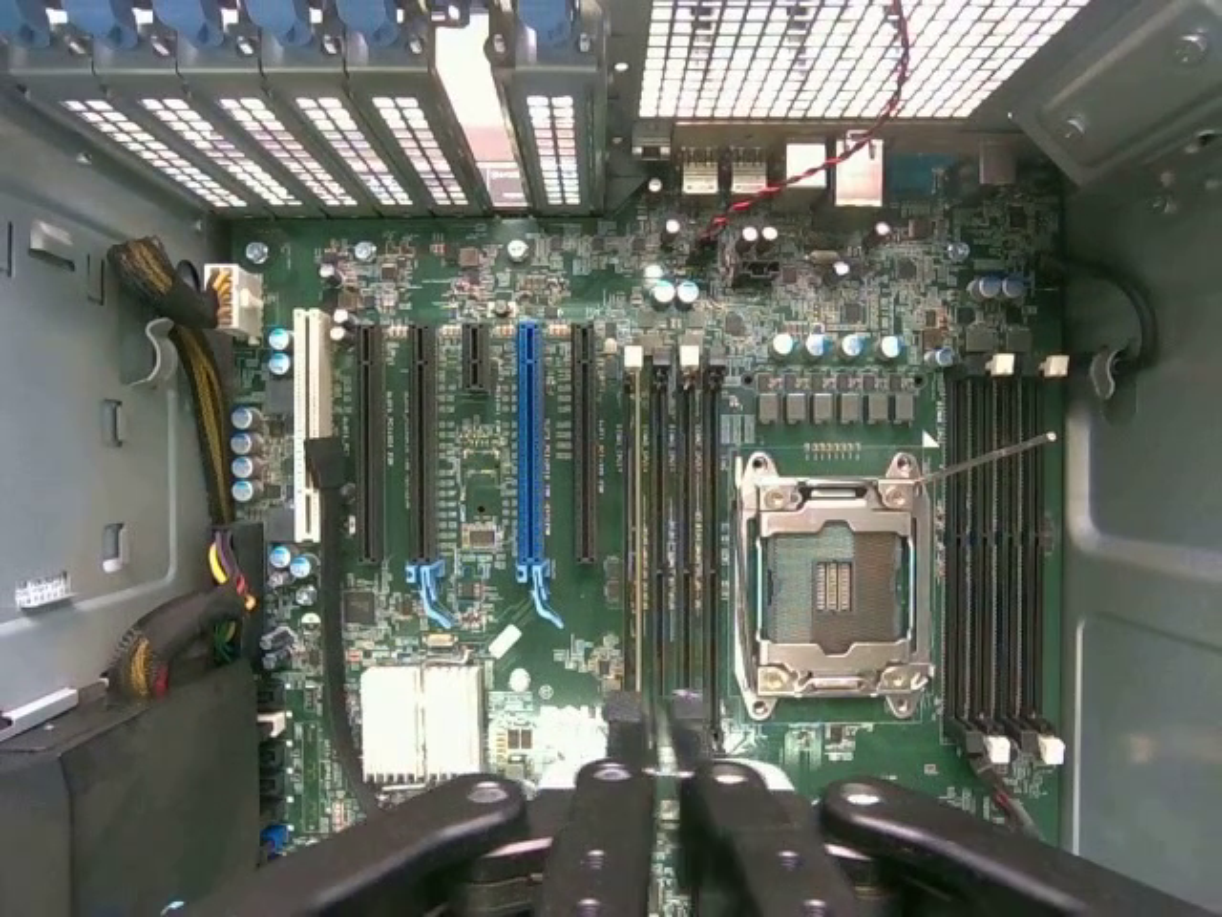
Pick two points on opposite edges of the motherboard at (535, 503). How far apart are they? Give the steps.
Physical size ≈ 32.0 cm
Endpoints: (242, 507), (1061, 497)
Size in pixels = √((1061 - 242)² + (507 - 497)²) = 819 px
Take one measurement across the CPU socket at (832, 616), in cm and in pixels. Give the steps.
Physical size ≈ 8.4 cm
Endpoints: (831, 477), (834, 697)
Size in pixels = √((834 - 831)² + (697 - 477)²) = 220 px
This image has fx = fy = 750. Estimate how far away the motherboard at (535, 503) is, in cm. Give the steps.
Depth = focal length · physical size / size in pixels = 750 · 32.0 / 819 = 29.3 cm
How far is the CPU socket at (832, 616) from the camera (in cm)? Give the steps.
Depth = focal length · physical size / size in pixels = 750 · 8.4 / 220 = 28.6 cm
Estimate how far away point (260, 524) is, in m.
0.286
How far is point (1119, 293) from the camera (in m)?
0.264
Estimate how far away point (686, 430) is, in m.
0.289
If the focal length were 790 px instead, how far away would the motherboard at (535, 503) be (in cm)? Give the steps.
Depth = focal length · physical size / size in pixels = 790 · 32.0 / 819 = 30.9 cm
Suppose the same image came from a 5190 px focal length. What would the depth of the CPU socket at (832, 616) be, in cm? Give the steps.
Depth = focal length · physical size / size in pixels = 5190 · 8.4 / 220 = 198.2 cm
